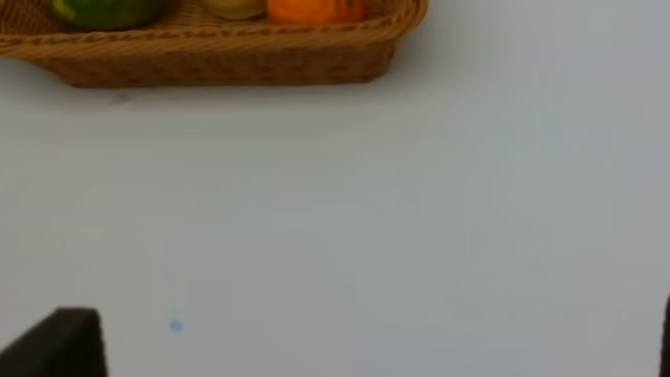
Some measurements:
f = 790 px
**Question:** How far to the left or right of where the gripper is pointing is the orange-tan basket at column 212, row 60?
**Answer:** The horizontal offset in the image from the tool tip to the orange-tan basket at column 212, row 60 is 10.0 centimetres to the left.

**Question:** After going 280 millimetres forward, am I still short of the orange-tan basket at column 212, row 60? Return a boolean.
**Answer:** True

